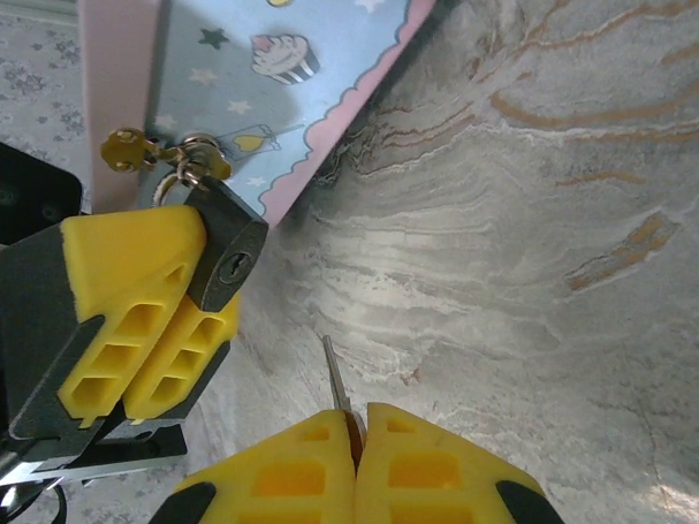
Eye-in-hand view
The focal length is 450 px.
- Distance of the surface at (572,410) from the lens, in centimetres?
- About 9.9 centimetres.
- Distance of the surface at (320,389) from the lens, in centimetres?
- About 21.5 centimetres.
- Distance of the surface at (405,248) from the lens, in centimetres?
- About 14.8 centimetres.
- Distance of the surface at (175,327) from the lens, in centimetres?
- About 13.7 centimetres.
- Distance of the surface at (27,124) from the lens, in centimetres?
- About 64.5 centimetres.
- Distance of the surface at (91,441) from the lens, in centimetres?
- About 14.4 centimetres.
